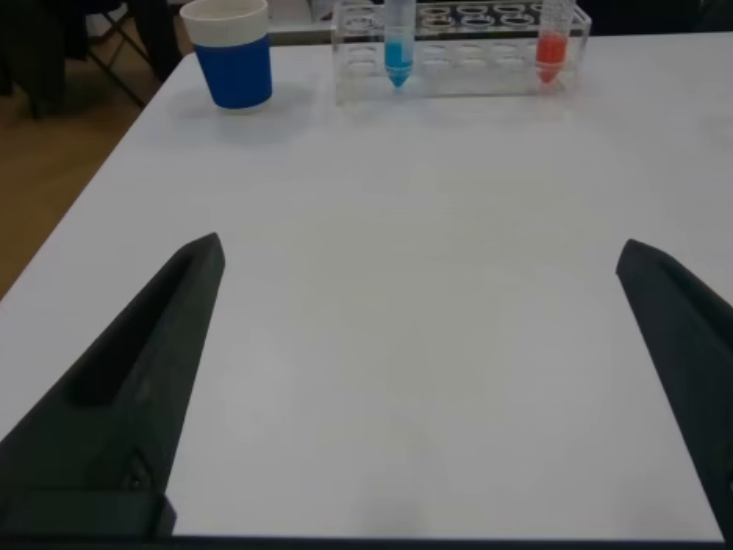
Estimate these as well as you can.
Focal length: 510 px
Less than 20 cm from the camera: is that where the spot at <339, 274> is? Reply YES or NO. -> NO
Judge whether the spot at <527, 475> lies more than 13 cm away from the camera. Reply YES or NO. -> YES
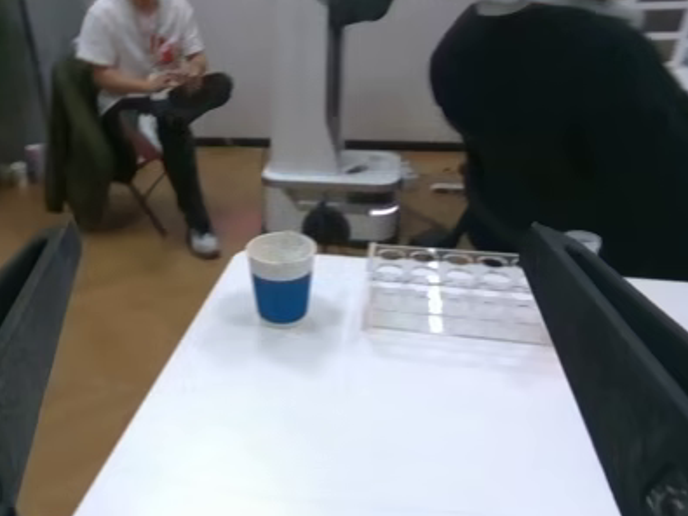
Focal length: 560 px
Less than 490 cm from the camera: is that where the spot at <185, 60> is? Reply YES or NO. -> YES
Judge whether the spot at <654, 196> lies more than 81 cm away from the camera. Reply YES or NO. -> YES
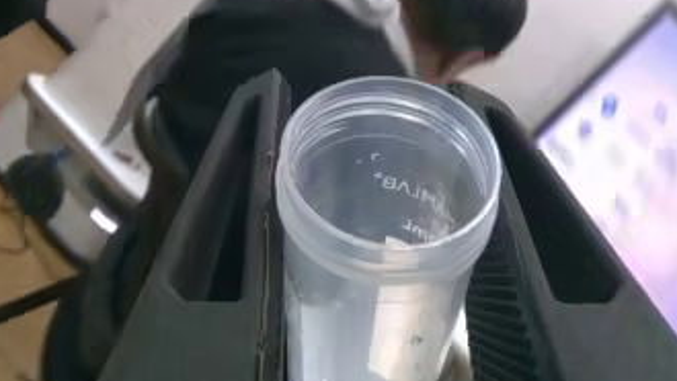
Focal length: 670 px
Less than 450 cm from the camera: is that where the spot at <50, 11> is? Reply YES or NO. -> YES
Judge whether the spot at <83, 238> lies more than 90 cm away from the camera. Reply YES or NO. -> YES
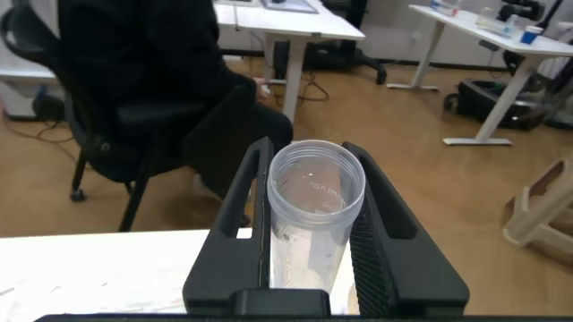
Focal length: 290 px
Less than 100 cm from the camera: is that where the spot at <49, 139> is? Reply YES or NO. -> NO
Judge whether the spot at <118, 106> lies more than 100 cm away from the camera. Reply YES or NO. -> NO
